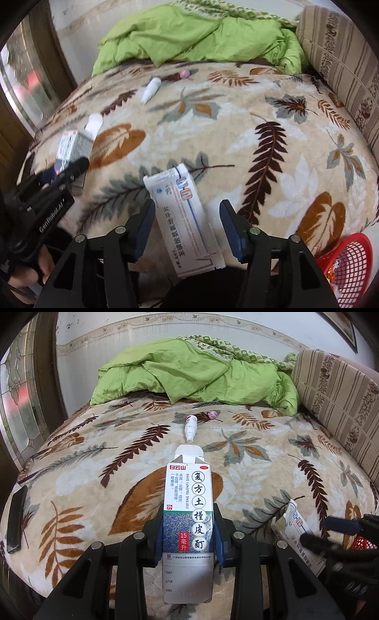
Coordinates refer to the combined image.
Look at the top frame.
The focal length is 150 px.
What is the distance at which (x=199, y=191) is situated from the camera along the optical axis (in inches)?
6.74

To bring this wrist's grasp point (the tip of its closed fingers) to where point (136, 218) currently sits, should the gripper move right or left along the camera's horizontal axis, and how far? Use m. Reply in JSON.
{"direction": "left", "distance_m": 0.034}

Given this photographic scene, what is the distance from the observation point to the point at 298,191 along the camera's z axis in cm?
14.7

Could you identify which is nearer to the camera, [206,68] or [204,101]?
[204,101]

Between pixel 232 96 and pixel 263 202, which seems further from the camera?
pixel 232 96

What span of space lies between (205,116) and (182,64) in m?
0.380

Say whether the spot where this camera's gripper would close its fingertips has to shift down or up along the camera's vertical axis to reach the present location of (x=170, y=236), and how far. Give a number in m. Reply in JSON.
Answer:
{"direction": "down", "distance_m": 0.037}

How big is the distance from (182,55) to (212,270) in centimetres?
66.8

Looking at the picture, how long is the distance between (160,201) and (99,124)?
0.140 m

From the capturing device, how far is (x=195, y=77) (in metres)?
0.388

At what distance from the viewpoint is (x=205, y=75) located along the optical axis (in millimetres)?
384

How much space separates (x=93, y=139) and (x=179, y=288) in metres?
0.213

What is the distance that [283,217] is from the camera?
0.137 meters

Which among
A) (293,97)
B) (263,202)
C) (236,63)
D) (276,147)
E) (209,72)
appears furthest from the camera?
(236,63)

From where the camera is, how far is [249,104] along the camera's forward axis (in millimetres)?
271

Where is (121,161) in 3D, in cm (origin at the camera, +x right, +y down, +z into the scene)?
(-10.3, -0.3, 21.1)

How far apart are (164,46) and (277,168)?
0.581m

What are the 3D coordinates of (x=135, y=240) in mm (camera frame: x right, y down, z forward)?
(-28, 42, 69)

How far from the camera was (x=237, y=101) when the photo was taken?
283 mm

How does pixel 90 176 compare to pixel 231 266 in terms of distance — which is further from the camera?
pixel 90 176

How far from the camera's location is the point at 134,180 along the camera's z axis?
188mm

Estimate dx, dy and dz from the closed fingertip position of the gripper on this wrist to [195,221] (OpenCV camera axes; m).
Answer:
(0.008, 0.021, 0.008)

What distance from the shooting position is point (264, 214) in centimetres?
14.5

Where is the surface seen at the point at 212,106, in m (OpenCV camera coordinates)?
(0.051, -0.117, 0.279)

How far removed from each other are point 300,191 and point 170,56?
606 mm

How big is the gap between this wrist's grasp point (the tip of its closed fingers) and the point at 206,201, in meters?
0.041

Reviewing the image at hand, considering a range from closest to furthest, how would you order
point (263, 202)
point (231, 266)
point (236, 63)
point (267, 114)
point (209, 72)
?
1. point (231, 266)
2. point (263, 202)
3. point (267, 114)
4. point (209, 72)
5. point (236, 63)
